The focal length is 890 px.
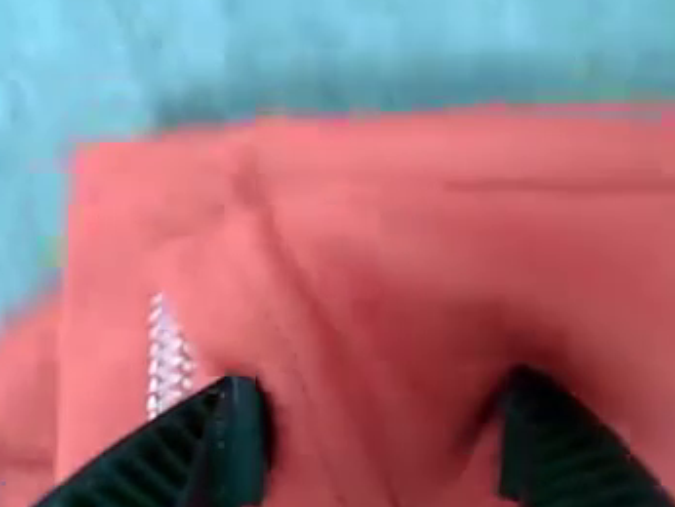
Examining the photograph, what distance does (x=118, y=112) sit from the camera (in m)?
0.128

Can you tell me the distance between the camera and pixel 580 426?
11.6 centimetres

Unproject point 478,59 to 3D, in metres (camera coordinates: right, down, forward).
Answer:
(0.021, -0.028, 0.131)

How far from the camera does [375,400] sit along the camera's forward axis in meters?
0.135

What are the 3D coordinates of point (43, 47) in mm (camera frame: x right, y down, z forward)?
(-41, -29, 123)

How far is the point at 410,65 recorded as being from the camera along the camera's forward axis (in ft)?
0.427

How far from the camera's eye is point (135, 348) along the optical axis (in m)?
0.132

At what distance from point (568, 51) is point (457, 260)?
1.38 inches

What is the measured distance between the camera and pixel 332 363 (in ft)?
0.434

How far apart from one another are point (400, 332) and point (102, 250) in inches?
1.81

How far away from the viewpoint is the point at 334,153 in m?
0.125

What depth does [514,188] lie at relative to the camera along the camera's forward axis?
12.5cm

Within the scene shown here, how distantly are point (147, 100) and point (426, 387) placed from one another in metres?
0.059

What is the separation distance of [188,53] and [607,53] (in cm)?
6.1

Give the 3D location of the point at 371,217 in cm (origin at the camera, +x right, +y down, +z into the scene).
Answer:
(0.5, -0.5, 12.7)

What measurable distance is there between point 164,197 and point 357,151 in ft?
0.094

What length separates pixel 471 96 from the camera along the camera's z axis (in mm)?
133

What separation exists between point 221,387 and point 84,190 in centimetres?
3.5
